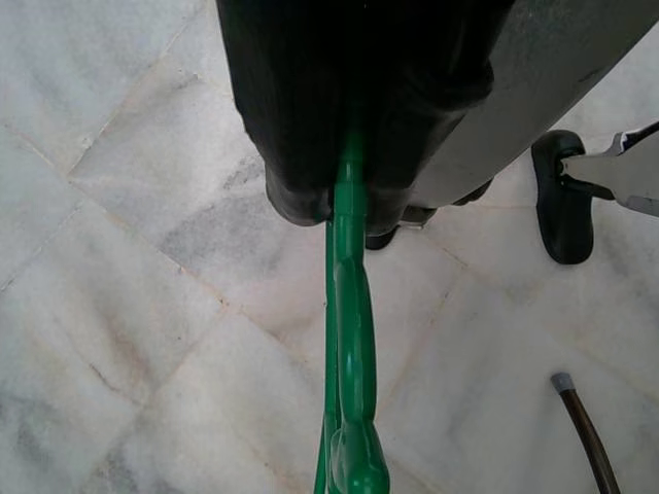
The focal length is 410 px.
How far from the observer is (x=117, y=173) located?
0.61 metres

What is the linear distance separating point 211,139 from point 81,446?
0.48 metres

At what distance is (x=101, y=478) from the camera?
1.880 feet

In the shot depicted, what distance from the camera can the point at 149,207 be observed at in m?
0.60

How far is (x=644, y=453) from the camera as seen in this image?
55.7cm

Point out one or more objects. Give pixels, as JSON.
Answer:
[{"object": "green hanger", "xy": [348, 360]}]

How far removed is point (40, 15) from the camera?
626mm

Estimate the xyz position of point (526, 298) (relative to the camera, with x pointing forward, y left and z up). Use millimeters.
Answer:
(585, -281, -65)

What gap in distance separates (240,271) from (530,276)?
1.375ft

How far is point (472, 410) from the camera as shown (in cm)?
56.8

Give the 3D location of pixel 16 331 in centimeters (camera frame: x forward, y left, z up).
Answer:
(59.4, 46.0, -11.5)

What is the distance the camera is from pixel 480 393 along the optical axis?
570 mm

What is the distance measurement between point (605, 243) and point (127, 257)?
702 millimetres

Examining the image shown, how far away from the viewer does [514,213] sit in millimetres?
596

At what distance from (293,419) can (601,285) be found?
1.577 feet
